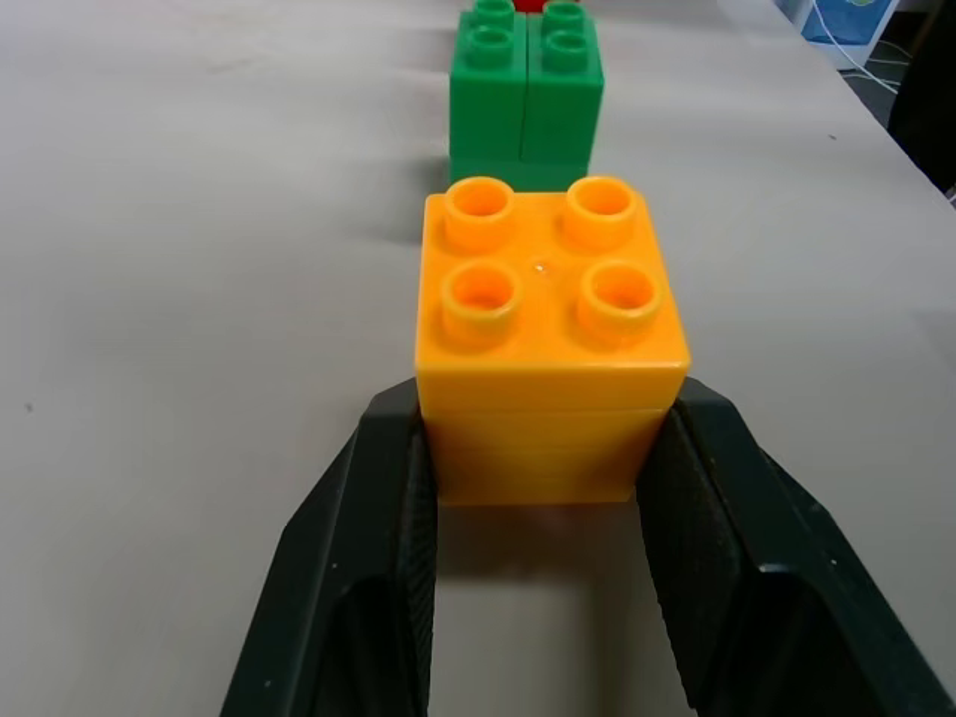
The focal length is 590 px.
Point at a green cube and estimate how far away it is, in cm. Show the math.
Location: (565, 78)
Endpoints: (527, 81), (602, 85)
Size in pixels = √((602 − 527)² + (85 − 81)²) = 75 px
Actual size ≈ 1.5 cm
Distance = focal length × actual size ÷ size in pixels = 590 × 1.5 ÷ 75 = 11.8 cm
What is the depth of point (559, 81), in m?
0.117
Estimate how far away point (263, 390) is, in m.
0.101
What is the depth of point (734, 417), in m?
0.076
